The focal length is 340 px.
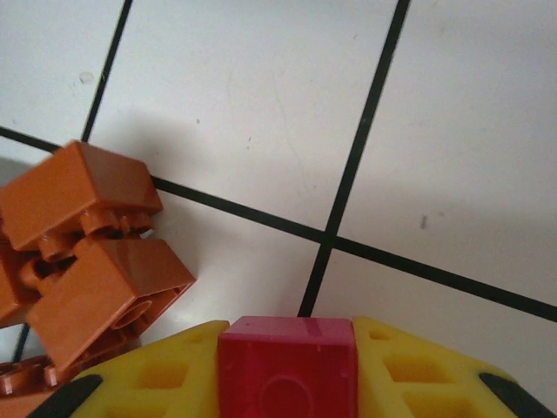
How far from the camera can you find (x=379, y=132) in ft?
0.341

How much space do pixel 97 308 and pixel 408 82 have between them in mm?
108

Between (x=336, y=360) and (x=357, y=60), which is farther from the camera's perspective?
(x=357, y=60)

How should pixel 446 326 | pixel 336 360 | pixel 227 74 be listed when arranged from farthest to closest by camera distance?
pixel 227 74 > pixel 446 326 > pixel 336 360

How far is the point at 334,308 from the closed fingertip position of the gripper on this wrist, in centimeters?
1.9

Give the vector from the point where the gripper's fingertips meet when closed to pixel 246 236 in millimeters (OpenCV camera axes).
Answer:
(-12, -27, 19)

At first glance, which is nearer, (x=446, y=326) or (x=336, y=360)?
(x=336, y=360)

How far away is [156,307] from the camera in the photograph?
0.369ft

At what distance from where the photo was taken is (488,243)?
0.095 meters

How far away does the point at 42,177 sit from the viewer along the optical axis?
95 millimetres

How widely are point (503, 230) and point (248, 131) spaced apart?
0.267ft

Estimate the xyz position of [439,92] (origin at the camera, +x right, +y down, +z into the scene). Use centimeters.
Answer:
(4.7, -3.5, 10.1)

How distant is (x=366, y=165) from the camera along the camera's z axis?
104mm

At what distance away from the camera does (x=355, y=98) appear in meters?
0.106

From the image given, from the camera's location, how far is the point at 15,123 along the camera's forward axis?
0.459 ft

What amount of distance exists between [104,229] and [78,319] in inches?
0.97

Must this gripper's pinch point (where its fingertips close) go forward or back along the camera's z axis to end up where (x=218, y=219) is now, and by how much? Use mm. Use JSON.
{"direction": "forward", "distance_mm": 22}

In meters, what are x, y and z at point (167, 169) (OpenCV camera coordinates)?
(-0.039, -0.015, 0.121)

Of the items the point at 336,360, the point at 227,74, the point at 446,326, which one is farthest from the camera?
the point at 227,74

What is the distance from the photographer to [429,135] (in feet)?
0.330

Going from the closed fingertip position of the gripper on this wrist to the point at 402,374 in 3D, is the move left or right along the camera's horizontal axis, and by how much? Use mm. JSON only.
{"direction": "right", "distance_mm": 21}

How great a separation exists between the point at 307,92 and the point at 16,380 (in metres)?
0.123

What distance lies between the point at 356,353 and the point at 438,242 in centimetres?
4.2

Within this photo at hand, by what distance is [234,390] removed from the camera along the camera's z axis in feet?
0.255

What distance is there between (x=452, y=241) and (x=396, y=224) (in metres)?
0.016

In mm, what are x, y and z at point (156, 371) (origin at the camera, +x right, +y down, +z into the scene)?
(-25, 33, 71)

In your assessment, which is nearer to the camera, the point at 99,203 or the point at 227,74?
the point at 99,203
